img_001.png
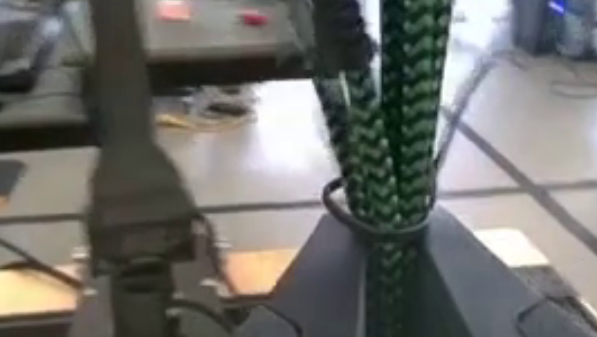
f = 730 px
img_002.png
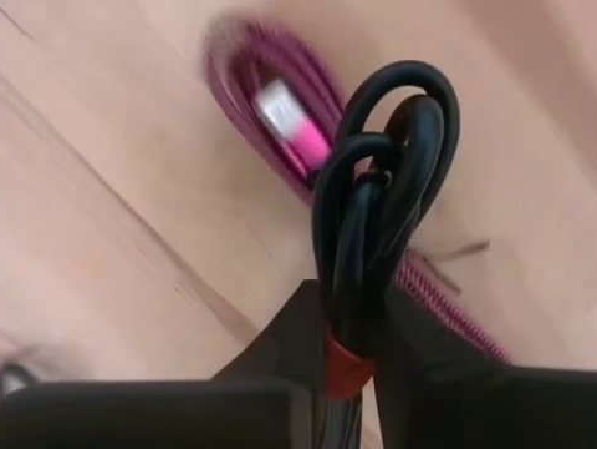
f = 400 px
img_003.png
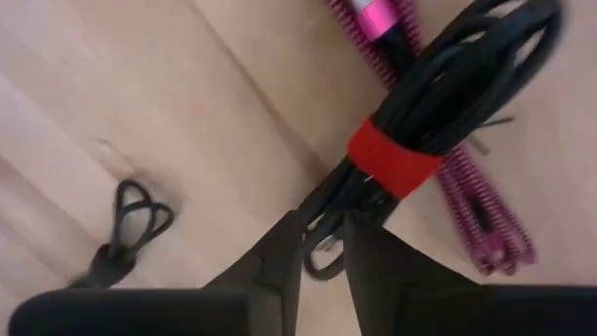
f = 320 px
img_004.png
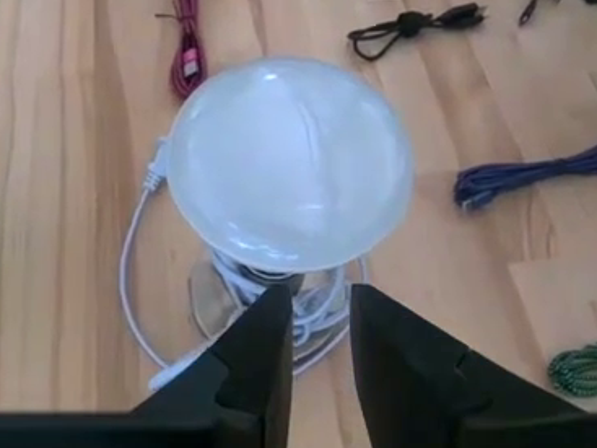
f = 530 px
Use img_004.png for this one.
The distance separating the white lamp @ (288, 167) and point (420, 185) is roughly 22 centimetres.
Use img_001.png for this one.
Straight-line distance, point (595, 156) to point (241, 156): 162 centimetres.
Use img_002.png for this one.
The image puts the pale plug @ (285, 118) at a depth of 11 centimetres.
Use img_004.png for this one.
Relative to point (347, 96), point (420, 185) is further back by 19 centimetres.
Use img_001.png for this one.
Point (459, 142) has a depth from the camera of 348 centimetres.
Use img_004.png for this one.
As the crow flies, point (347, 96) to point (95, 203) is 23 centimetres.
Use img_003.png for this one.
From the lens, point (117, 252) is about 18 centimetres away.
